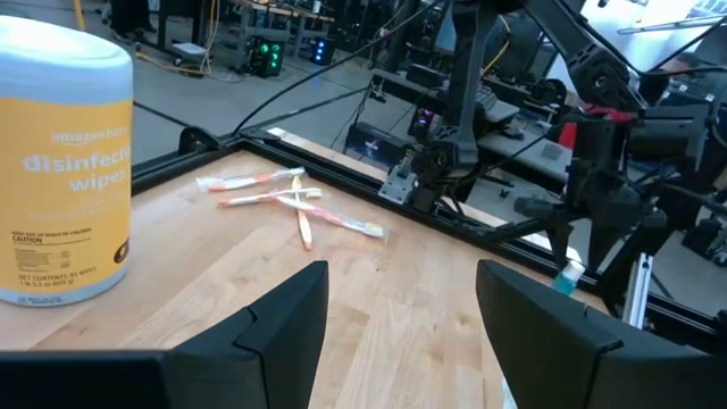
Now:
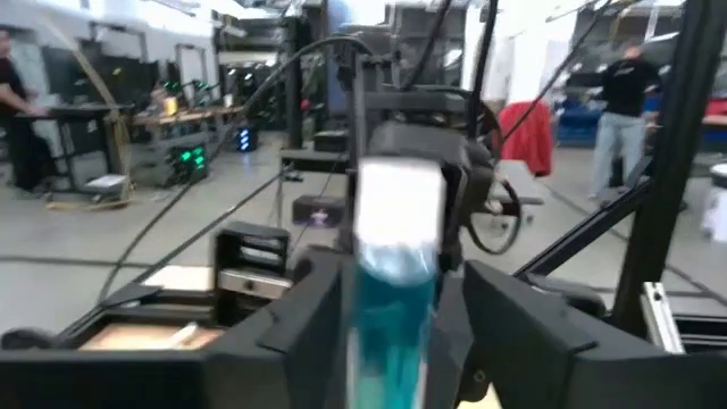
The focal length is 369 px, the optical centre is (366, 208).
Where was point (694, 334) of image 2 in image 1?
[661, 307]
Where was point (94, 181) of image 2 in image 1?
[179, 45]
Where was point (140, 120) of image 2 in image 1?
[234, 0]
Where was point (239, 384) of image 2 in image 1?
on the gripper
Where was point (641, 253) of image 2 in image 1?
[648, 231]
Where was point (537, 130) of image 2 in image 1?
hidden
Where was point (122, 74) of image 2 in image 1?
out of view
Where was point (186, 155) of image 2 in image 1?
[266, 47]
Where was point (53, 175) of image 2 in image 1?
[145, 28]
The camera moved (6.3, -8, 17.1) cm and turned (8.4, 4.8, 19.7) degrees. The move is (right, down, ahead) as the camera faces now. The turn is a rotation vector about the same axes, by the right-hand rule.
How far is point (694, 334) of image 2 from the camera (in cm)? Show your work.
Same point in image 1: (661, 307)
Lens distortion: small
With the camera's turn undone = (661, 307) rotated by (-8.4, -4.8, -19.7) degrees = (645, 259)
Disparity in y = 259 - 334 = -75 px
Pixels from centre = 259 - 208 = 51 px
Depth = (focal length * move down - pixels from centre * move ahead) / disparity = (369 * (-8) - 51 * 17.1) / (-75) = (-2952 - 872.1) / (-75) = -3824.1 / (-75) = 51.0 cm
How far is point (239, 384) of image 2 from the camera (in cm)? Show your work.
Same point in image 1: it moves with the camera, so can't triangulate
Depth by eye: about 4.2 cm
